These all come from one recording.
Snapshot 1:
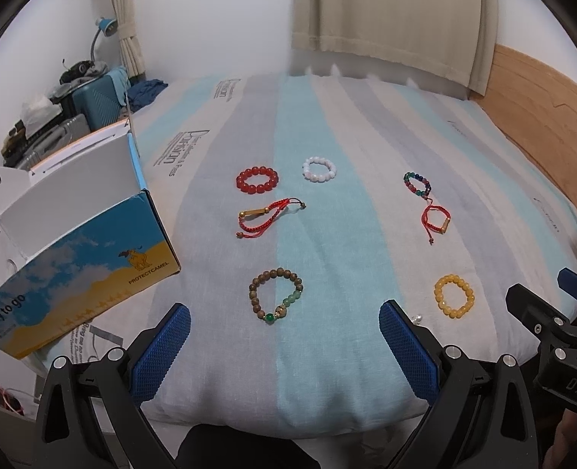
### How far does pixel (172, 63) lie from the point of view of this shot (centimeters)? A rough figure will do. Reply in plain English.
Roughly 91 cm.

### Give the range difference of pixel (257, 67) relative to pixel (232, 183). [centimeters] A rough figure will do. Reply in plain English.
It's 63 cm farther away.

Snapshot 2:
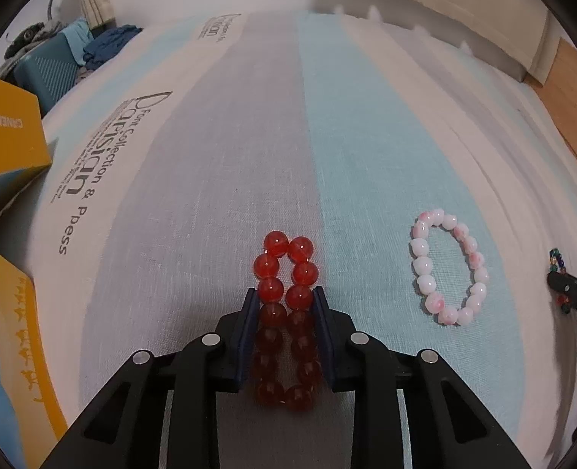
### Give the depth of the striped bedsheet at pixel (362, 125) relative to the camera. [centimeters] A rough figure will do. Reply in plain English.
20 cm, roughly.

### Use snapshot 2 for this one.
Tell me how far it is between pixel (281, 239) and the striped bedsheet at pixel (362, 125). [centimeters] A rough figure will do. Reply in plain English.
It's about 15 cm.

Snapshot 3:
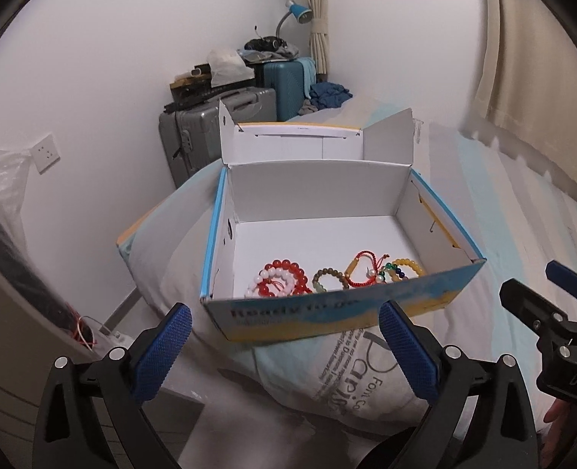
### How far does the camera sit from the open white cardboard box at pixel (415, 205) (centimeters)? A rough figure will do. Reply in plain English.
Around 38 cm.

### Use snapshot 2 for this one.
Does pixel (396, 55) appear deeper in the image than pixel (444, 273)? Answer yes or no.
yes

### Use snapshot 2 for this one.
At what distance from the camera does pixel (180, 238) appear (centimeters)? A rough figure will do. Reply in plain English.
The depth is 13 cm.

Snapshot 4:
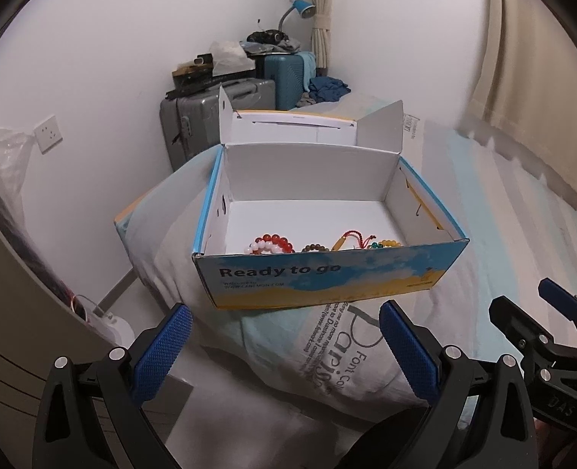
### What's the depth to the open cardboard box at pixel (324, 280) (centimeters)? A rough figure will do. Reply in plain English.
That's 26 cm.

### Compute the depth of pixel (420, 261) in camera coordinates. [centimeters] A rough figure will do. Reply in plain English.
Its depth is about 26 cm.

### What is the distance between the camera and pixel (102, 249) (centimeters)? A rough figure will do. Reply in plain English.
Estimated at 73 cm.

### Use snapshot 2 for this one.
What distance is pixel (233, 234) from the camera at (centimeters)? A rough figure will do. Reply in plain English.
13 cm or so.

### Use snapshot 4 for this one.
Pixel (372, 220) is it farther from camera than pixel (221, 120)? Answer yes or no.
yes

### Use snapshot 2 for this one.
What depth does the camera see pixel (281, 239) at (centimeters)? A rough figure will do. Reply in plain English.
13 cm from the camera.

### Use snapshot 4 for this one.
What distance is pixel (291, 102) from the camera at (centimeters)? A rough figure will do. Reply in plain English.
The depth is 103 cm.

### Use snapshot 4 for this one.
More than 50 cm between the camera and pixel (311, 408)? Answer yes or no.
yes

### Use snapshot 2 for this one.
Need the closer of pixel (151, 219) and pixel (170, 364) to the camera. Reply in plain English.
Pixel (170, 364) is nearer.

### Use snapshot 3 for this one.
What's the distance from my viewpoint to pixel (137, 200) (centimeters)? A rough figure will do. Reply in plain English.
77 cm, roughly.

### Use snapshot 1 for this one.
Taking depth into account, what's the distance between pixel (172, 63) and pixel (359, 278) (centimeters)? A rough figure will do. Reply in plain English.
140 cm or so.

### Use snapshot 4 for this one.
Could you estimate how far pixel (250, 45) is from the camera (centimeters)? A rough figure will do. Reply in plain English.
The depth is 80 cm.

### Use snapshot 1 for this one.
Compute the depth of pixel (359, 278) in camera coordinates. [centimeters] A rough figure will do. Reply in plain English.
It's 26 cm away.

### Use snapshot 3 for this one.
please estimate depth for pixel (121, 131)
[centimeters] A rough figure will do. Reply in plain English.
60 cm from the camera.

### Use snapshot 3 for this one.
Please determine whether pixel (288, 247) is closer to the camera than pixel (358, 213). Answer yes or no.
yes

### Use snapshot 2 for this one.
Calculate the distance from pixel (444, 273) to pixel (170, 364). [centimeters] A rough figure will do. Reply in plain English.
15 cm or so.

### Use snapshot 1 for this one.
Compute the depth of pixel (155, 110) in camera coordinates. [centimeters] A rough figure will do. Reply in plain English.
That's 79 cm.

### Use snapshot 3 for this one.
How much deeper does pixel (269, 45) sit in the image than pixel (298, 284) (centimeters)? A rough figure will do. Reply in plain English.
About 50 cm further away.

